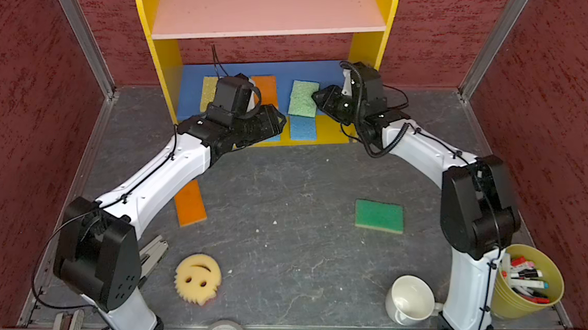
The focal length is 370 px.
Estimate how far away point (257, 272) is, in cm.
86.1
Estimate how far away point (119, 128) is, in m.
1.136
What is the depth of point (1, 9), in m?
0.782
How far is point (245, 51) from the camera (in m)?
1.159
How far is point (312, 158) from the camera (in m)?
1.066
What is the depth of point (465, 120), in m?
1.176
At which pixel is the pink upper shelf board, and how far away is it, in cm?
(287, 6), 83.4 cm
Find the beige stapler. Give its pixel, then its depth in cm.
(66, 328), 75.7 cm
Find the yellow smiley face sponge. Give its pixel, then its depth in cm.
(198, 277), 82.2 cm
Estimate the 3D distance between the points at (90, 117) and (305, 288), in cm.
82.7
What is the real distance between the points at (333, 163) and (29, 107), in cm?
77.3
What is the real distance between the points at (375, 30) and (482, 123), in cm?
64.7
